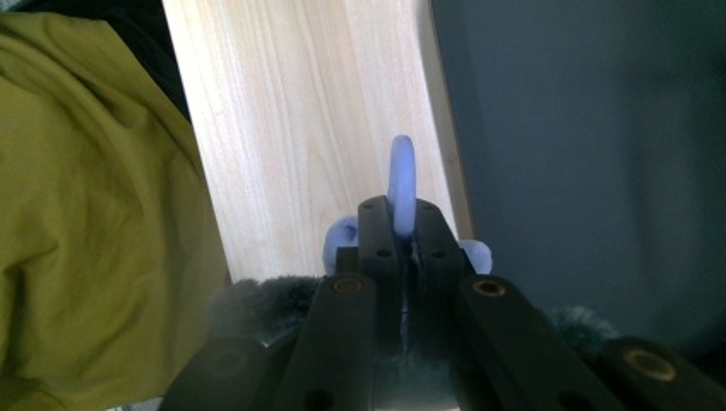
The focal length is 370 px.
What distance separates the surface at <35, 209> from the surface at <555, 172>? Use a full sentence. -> The real-world distance between the surface at <35, 209> and the surface at <555, 172> is approximately 13.7 inches.
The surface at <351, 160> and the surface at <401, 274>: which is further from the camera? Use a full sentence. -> Out of the surface at <351, 160> and the surface at <401, 274>, the one further from the camera is the surface at <351, 160>.
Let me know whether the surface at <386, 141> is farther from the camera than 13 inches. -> No
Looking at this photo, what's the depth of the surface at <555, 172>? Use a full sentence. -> In camera coordinates, the surface at <555, 172> has a depth of 8.0 inches.
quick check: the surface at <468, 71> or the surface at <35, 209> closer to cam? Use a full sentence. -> Comparing how far the surface at <468, 71> and the surface at <35, 209> are from the camera, the nearer is the surface at <468, 71>.
